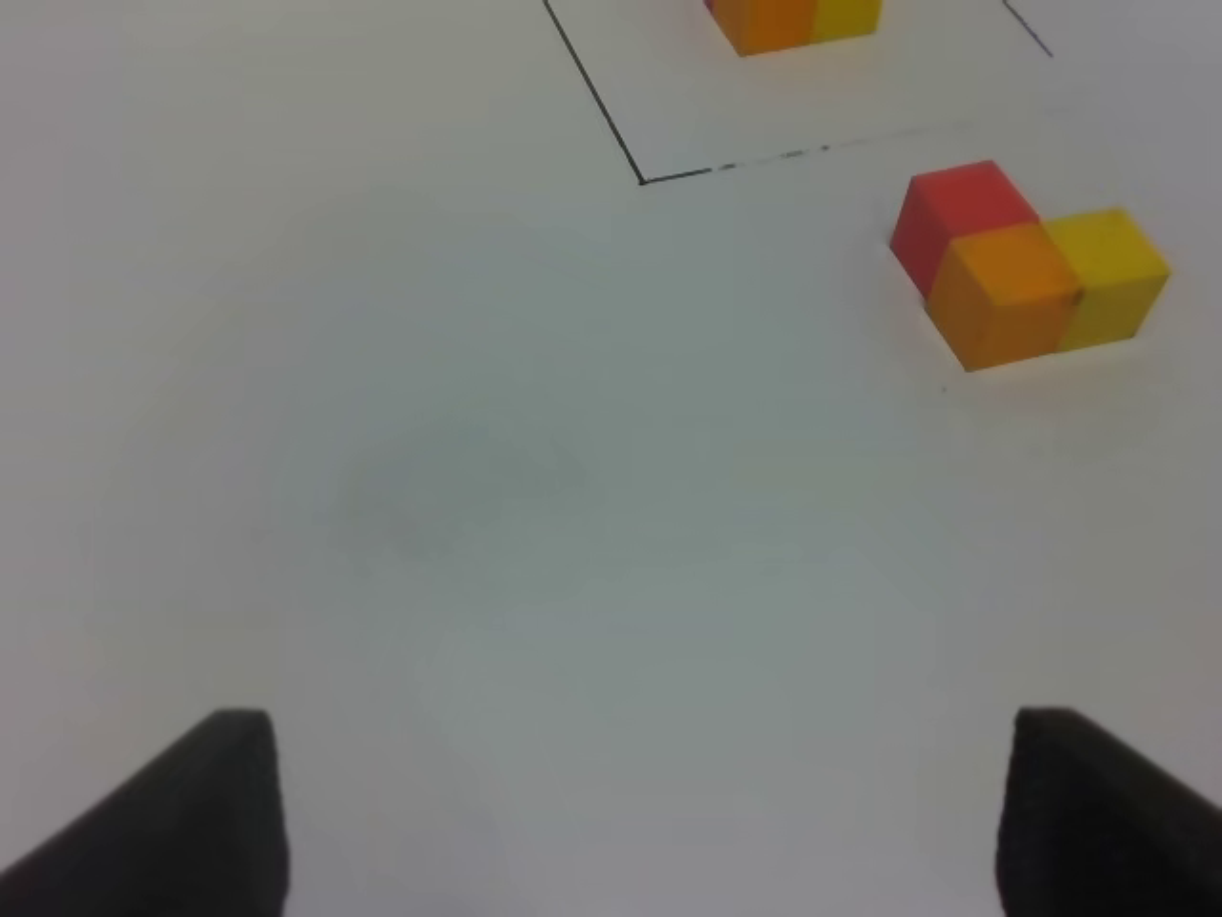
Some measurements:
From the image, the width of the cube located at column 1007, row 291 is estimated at 6.0 cm.
